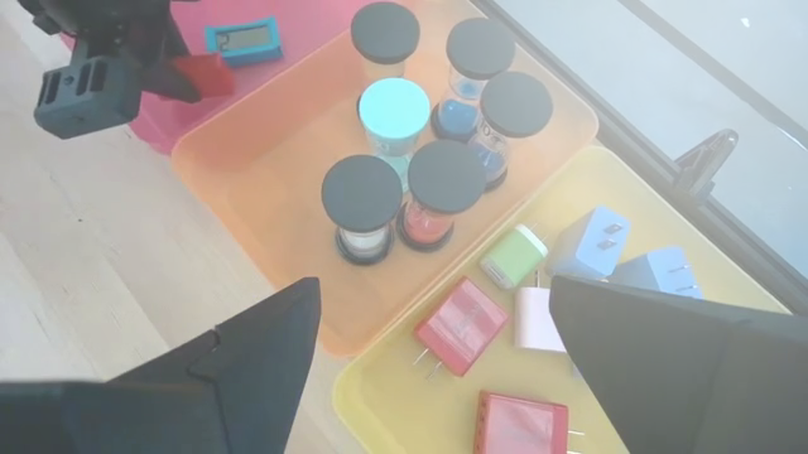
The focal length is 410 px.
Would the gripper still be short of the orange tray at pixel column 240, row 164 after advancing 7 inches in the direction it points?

yes

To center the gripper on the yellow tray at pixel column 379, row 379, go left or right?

Should be left.

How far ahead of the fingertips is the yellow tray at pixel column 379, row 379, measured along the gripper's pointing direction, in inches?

Something like 5.7 inches.

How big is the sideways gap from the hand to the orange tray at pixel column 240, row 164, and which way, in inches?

About 5.6 inches to the left.

